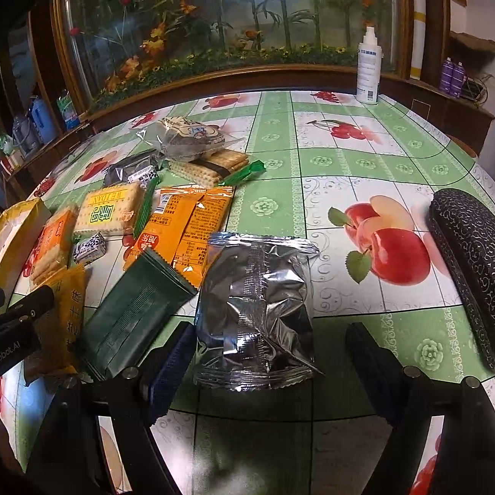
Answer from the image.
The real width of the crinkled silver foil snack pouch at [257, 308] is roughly 57mm.
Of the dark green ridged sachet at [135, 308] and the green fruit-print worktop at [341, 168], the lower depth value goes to the dark green ridged sachet.
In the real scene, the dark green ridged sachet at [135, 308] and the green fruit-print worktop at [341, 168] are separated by 216mm, point to point.
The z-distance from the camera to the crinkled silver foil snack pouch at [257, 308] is 111mm.
